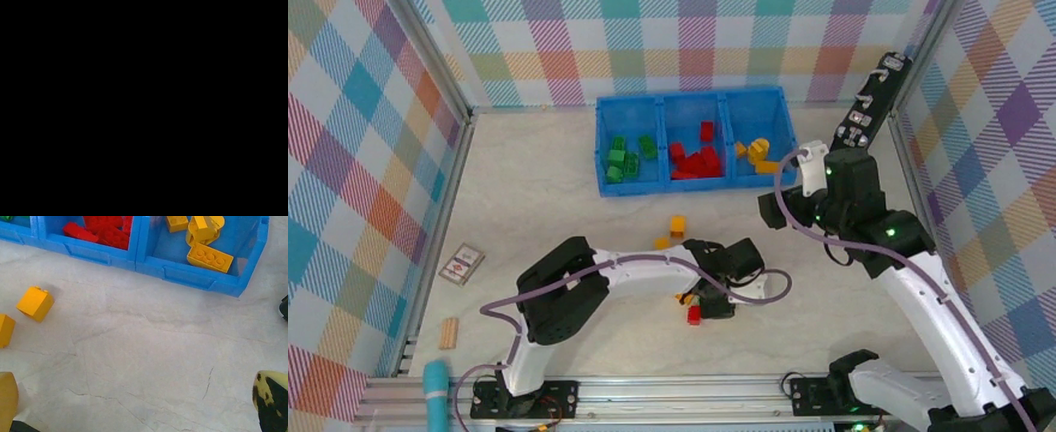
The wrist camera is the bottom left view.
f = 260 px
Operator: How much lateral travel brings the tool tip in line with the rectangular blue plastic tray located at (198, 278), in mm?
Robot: Right: 91 millimeters.
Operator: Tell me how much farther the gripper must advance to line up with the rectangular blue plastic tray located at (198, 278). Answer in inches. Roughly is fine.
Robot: 10 inches.
